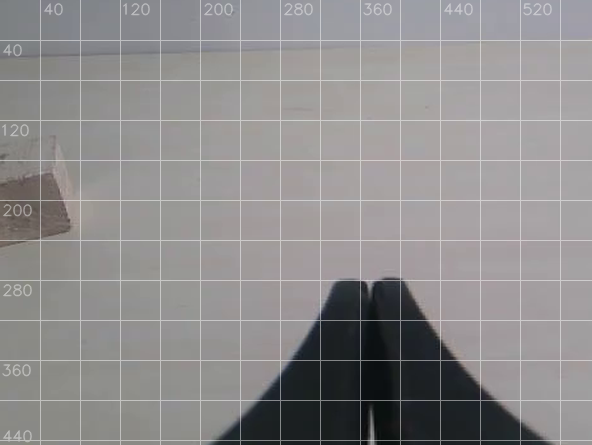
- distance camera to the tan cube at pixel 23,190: 412 mm
